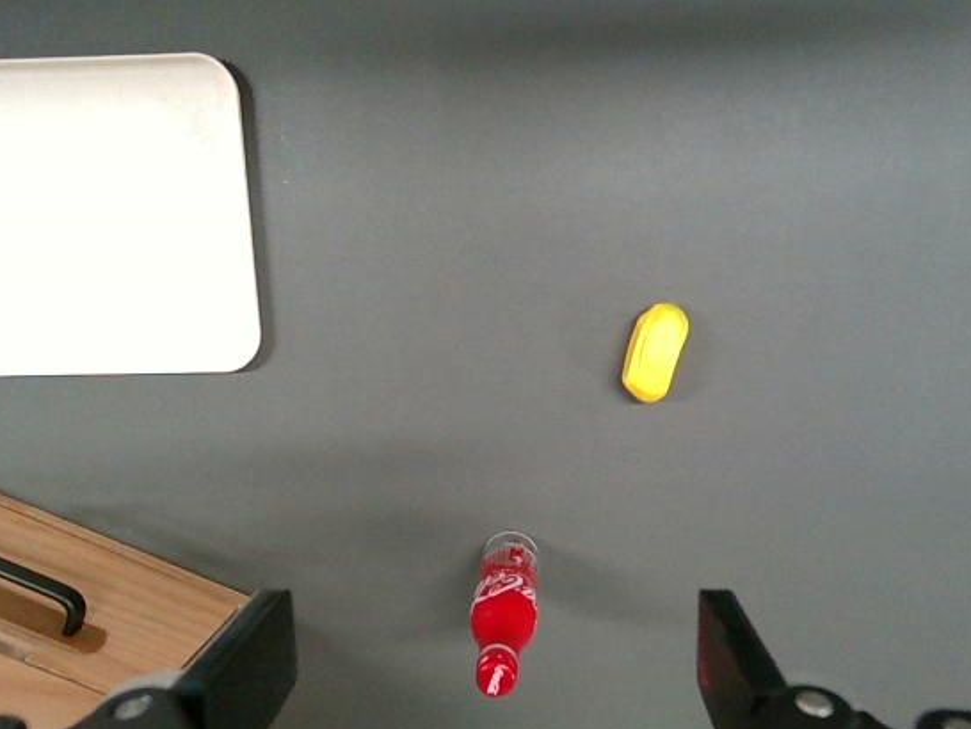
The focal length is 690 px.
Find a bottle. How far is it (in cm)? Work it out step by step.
Position in the image: (505, 608)
Edges: (470, 615), (536, 615)
Size in pixels = 536 - 470 = 66 px
Real size ~ 5.1 cm
Depth = focal length * real size / size in pixels = 690 * 5.1 / 66 = 53.3 cm
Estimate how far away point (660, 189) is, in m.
0.58
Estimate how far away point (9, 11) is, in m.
0.56
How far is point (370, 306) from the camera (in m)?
0.60
